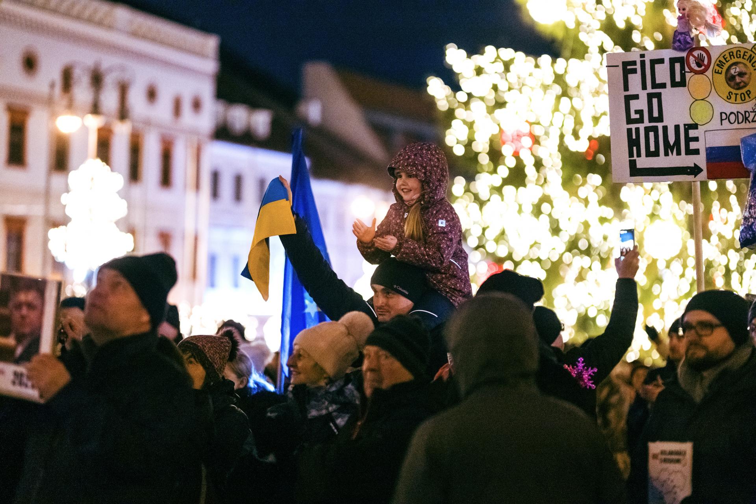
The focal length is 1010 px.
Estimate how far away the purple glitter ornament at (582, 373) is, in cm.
482.4
